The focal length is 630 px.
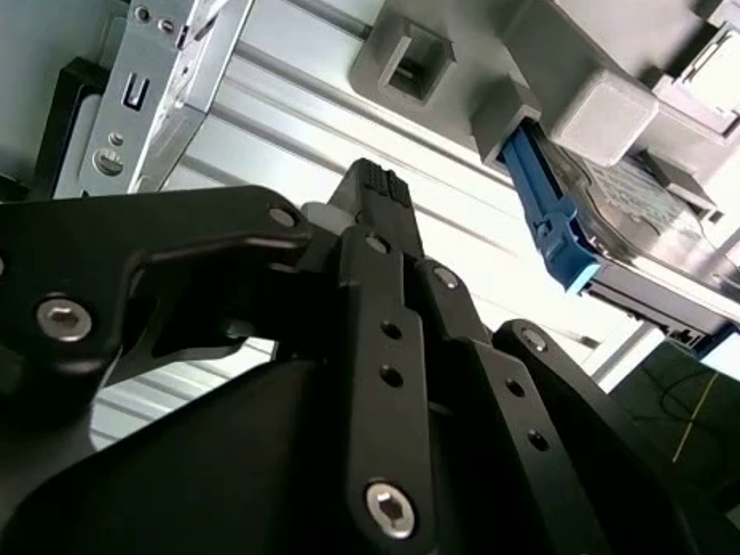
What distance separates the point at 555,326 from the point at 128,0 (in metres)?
0.36

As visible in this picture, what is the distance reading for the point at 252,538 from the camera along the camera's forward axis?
64mm

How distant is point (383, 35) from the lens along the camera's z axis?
334mm

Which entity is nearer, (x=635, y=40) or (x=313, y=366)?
(x=313, y=366)

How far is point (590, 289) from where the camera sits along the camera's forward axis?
24.2 centimetres

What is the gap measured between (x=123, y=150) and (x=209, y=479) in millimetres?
151

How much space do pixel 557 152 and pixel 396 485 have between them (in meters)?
0.26

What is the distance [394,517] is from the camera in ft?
0.22

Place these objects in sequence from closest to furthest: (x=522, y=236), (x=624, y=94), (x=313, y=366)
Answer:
(x=313, y=366) < (x=624, y=94) < (x=522, y=236)

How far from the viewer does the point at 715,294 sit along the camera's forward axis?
251 mm

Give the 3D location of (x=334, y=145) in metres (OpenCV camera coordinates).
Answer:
(-0.022, -0.079, 0.375)

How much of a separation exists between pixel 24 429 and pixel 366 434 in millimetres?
38

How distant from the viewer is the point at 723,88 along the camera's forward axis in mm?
333

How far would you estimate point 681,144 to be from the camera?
36.5 cm

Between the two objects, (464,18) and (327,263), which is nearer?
(327,263)

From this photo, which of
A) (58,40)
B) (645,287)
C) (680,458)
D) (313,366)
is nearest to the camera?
(313,366)

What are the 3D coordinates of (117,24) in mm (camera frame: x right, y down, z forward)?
(-76, -76, 182)

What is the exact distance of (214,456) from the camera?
0.231 feet

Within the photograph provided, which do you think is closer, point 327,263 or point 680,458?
point 327,263

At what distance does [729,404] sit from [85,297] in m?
1.85

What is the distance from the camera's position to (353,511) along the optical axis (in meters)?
0.06

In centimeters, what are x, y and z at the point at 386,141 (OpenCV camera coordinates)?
(1.0, -8.2, 37.4)

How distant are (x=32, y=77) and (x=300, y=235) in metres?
0.14
